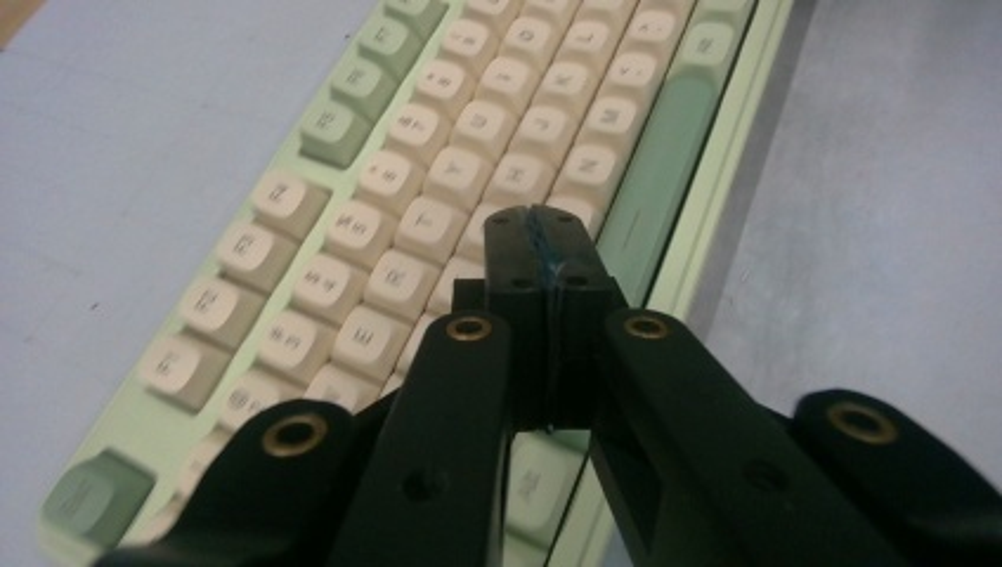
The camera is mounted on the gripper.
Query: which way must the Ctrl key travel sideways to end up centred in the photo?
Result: Right.
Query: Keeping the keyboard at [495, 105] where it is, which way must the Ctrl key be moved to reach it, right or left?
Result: Right.
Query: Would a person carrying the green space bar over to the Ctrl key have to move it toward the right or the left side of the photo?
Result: Left.
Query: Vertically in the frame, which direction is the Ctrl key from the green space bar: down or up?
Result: Down.
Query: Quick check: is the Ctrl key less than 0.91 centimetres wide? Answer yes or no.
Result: No.
